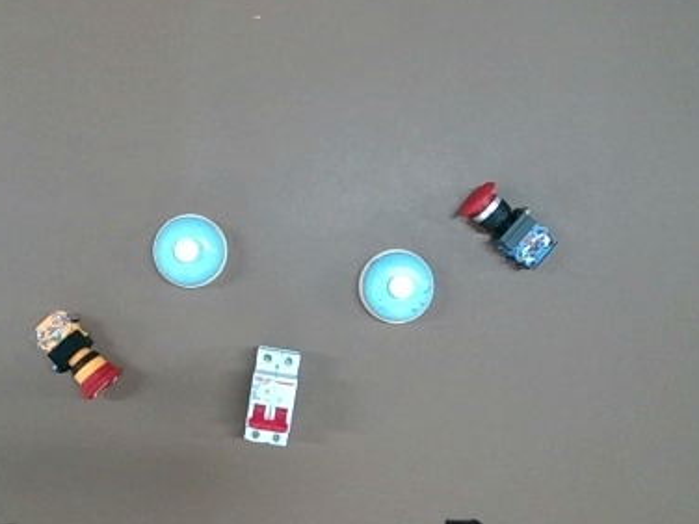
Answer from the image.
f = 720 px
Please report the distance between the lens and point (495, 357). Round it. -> 25 inches.
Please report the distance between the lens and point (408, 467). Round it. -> 25 inches.
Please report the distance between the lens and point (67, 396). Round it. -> 24 inches.
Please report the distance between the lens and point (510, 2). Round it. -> 26 inches.
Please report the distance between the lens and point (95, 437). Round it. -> 24 inches.
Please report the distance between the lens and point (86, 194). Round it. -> 24 inches.
